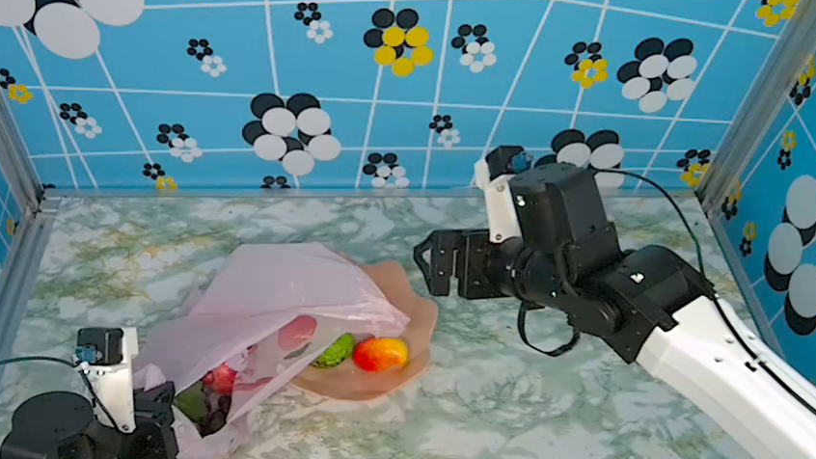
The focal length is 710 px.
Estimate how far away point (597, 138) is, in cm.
119.0
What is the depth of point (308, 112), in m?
1.15
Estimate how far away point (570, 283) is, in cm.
56.8
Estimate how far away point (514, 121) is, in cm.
116.2
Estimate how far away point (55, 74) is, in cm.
108.5
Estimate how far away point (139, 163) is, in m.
1.23
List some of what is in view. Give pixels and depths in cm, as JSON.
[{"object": "green custard apple", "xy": [340, 348], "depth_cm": 96.4}]
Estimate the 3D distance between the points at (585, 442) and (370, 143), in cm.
57.4
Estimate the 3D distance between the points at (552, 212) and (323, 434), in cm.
49.9
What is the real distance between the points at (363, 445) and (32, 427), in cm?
51.8
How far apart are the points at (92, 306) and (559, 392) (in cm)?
69.9
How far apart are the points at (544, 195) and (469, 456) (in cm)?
47.4
